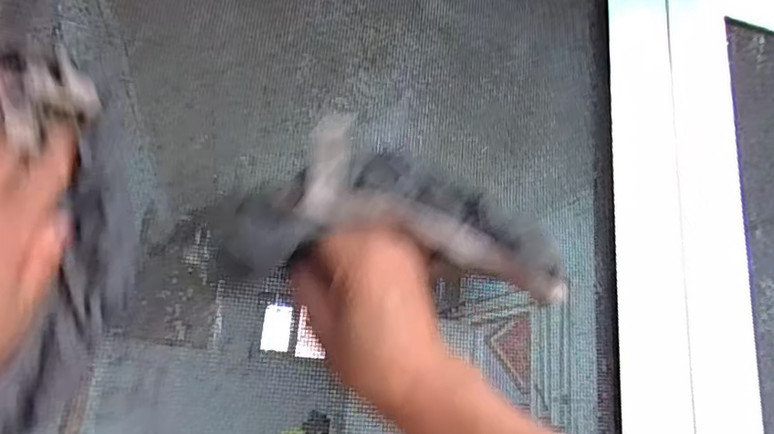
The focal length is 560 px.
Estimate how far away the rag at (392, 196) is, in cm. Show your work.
Edges: (215, 214), (556, 245)
True size ≈ 18.8 cm
Apparent size = √((556 − 215)² + (245 − 214)²) = 342 px
Distance from the camera = focal length × true size ÷ apparent size = 560 × 18.8 ÷ 342 = 30.8 cm
